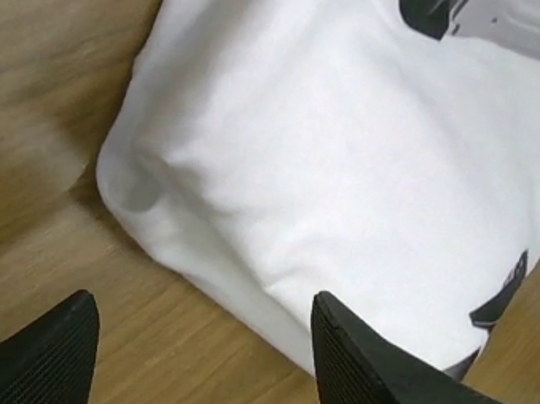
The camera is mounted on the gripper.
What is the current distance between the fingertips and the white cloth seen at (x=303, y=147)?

0.064 meters.

